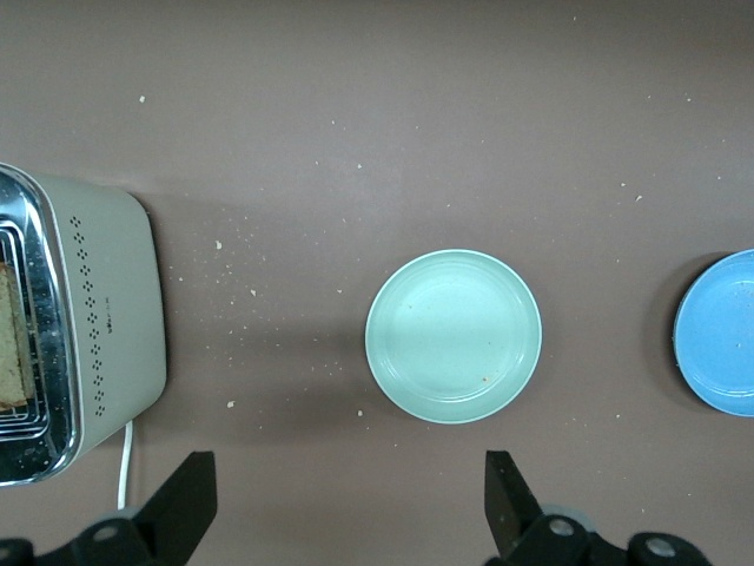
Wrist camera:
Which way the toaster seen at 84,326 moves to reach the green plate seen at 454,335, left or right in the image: right.
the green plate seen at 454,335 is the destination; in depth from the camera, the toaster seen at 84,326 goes farther
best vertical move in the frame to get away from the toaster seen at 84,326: down
